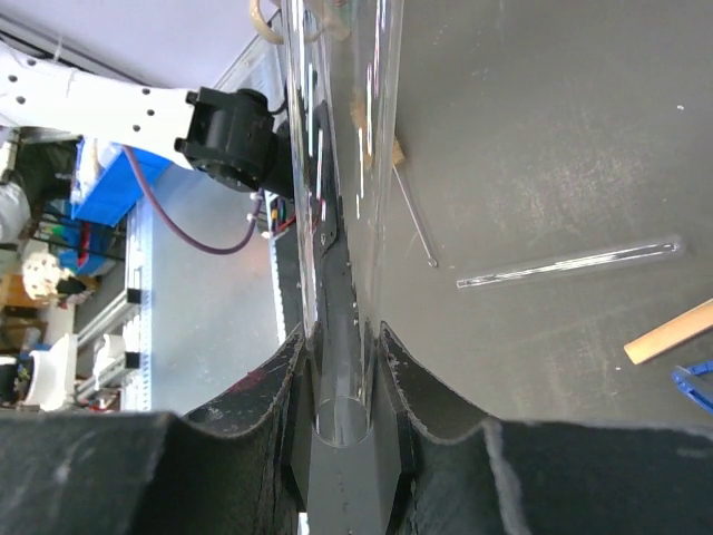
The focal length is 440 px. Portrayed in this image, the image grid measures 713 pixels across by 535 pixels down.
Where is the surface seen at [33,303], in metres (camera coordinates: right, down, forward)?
(-3.056, 0.308, 4.091)

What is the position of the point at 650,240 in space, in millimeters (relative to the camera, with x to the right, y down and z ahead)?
(184, -19, 270)

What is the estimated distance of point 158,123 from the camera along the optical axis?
39.6 centimetres

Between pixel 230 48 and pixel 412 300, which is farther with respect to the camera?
pixel 230 48

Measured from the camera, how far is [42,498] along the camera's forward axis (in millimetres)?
30

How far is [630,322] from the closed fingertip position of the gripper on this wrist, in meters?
0.213

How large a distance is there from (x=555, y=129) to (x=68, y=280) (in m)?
3.936

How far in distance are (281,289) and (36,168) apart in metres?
2.794

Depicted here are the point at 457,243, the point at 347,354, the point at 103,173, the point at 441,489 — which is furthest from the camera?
the point at 103,173

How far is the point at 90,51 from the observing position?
2.135 feet

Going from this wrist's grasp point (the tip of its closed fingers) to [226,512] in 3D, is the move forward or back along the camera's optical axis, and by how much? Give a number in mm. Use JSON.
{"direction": "back", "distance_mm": 109}

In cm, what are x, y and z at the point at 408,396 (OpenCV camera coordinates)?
(1.0, 2.4, 8.4)

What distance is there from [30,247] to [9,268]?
609 millimetres

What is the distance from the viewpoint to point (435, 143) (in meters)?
0.402

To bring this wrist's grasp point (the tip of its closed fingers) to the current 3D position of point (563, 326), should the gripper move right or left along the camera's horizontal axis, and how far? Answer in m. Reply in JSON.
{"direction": "right", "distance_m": 0.145}

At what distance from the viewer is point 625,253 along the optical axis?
27.9cm

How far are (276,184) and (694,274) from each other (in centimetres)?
37.1

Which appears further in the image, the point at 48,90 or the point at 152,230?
the point at 152,230

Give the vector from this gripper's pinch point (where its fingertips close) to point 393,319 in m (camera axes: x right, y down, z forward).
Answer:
(0.038, 0.024, 0.249)

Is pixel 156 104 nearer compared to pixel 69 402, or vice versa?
pixel 156 104

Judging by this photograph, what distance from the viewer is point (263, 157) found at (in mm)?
429

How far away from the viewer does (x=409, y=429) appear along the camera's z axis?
0.065 metres

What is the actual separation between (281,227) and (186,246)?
25.7cm

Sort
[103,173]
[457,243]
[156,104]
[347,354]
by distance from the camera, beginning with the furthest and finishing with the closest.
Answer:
[103,173] > [156,104] > [457,243] > [347,354]

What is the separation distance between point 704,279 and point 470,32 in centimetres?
28.4

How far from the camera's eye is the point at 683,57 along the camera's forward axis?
276 mm

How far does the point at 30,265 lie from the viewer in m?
3.493
